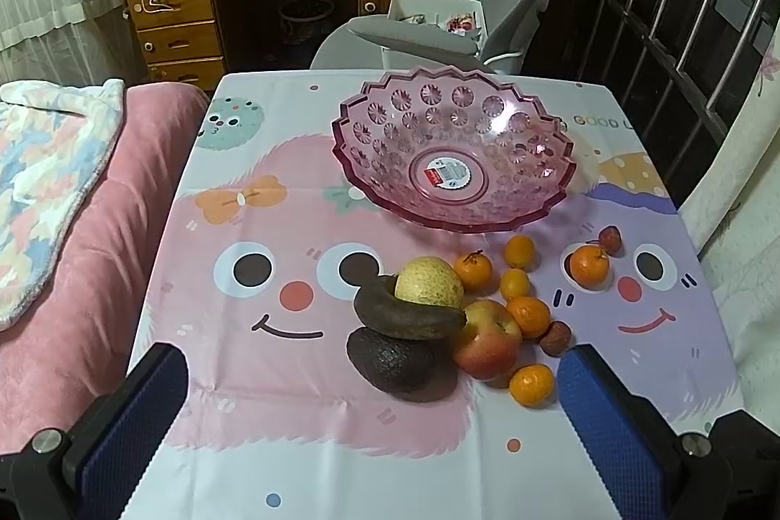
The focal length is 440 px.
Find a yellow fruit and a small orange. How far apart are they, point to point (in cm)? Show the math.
Yellow fruit: pixel (427, 279), depth ≈ 36.4 cm
Small orange: pixel (531, 314), depth ≈ 37.7 cm
Difference in the image plane ≈ 10.5 cm
Depth difference = 37.7 - 36.4 = 1.3 cm
Straight-line distance = sqrt(difference in the image plane^2 + depth difference^2) = sqrt(10.5^2 + 1.3^2) = 10.6 cm
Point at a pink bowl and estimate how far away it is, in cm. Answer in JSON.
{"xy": [451, 149], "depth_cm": 56.2}
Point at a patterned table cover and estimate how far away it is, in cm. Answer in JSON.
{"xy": [284, 460], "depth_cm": 33.6}
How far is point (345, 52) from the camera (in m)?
1.066
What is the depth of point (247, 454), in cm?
33.8
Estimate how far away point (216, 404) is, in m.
0.364
